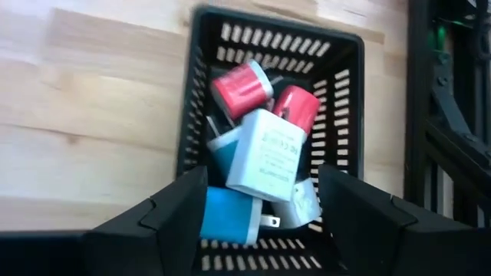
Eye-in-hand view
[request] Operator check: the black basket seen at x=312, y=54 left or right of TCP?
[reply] right
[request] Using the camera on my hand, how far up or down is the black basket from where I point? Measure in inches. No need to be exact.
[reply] up 2
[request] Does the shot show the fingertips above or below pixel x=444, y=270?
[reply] Above
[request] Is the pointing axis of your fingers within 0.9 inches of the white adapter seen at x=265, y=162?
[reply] Yes
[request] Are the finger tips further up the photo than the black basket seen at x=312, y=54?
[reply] No
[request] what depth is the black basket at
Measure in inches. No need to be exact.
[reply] 7
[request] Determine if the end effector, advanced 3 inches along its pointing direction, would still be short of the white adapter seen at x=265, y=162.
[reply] No
